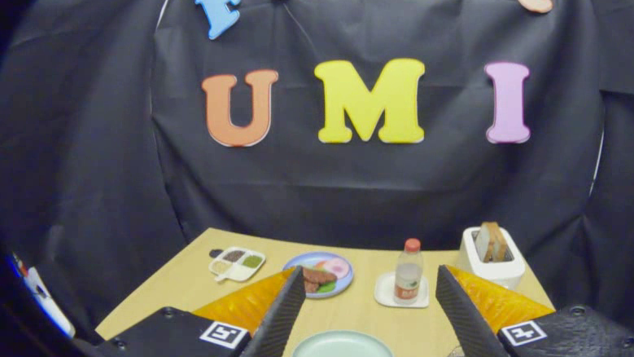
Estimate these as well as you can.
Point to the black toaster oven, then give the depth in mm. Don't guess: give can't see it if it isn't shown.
can't see it

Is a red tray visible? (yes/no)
No

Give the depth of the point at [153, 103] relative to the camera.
From where the picture was taken, the point at [153, 103] is about 995 millimeters away.

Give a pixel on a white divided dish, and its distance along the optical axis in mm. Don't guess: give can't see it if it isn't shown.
[238, 262], 768 millimeters

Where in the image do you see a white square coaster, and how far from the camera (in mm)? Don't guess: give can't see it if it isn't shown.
[386, 293], 609 millimeters

